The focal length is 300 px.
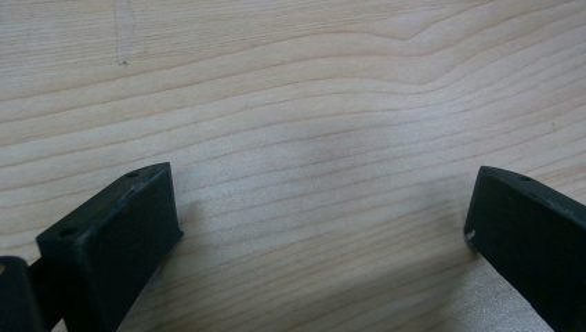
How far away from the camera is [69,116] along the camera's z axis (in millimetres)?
113

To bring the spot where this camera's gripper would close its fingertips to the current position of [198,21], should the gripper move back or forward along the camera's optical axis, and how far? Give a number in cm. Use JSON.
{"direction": "forward", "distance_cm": 2.1}

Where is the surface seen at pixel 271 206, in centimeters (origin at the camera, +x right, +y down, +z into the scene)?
(-0.7, 1.3, 9.9)

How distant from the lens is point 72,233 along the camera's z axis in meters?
0.056

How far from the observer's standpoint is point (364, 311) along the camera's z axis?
0.281ft

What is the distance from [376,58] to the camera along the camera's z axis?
126 mm

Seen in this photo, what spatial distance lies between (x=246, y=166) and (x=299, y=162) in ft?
0.060

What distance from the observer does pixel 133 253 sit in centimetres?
6.6

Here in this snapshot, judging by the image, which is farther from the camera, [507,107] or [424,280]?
[507,107]

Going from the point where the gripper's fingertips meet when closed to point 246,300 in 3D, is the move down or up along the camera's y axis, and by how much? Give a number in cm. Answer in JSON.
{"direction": "down", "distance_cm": 3.2}

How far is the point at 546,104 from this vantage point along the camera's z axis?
0.117 meters

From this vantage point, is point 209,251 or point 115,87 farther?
point 115,87

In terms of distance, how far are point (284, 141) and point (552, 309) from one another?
8.4 centimetres

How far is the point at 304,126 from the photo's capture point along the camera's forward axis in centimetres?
11.2

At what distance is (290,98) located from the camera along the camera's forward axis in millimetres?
117

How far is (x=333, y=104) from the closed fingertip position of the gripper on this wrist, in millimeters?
32

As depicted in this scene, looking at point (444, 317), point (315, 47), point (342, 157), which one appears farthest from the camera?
point (315, 47)

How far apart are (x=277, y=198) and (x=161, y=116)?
0.181 feet

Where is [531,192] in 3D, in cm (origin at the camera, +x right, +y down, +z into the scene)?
(5.4, 0.6, 6.7)

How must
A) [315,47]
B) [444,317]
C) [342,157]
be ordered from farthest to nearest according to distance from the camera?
[315,47] > [342,157] > [444,317]

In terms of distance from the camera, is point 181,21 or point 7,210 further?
point 181,21

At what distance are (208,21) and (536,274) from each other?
0.146 meters

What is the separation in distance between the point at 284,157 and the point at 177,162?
0.037 meters

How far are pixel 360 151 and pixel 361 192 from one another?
0.052 feet

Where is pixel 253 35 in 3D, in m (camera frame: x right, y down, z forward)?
(-0.017, -0.057, 0.131)

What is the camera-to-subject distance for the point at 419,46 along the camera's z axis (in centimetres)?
12.9

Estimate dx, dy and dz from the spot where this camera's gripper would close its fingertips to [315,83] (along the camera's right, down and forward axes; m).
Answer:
(-0.001, -0.040, 0.007)
